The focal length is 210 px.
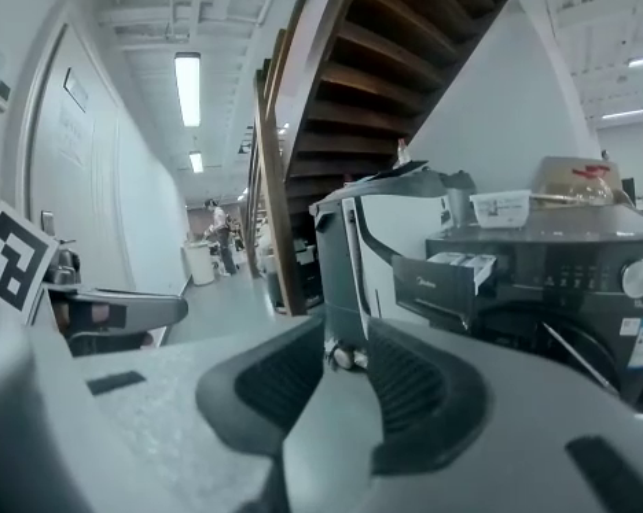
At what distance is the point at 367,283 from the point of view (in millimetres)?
919

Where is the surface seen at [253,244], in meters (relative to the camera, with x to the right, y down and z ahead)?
(-1.075, -0.168, 3.254)

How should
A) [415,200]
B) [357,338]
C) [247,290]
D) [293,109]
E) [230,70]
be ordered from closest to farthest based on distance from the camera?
[415,200], [357,338], [293,109], [230,70], [247,290]

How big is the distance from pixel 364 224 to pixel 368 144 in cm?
118.2

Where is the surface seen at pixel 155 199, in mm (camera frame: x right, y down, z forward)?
(-2348, -700, 2484)

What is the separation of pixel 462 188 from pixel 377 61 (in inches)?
40.82

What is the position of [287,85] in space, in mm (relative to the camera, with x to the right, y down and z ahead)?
(-305, -1320, 1295)

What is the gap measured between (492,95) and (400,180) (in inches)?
54.08

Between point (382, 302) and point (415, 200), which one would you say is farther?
point (382, 302)

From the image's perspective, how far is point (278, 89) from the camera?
1228mm

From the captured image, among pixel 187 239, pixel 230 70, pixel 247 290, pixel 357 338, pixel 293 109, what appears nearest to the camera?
pixel 357 338

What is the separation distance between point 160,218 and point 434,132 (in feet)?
11.76

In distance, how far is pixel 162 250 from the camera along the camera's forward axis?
2590mm

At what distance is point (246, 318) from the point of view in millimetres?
2116

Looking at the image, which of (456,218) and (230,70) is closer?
(456,218)

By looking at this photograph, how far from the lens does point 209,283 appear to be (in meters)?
3.71

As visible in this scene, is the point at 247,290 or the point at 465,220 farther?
the point at 247,290

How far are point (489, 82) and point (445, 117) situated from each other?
1.563 feet

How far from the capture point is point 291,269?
1746mm

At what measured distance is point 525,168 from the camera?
1025mm

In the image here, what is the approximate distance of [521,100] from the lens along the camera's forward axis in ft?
2.75

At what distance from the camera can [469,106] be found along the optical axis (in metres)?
1.15

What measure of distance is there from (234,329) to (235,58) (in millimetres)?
2502
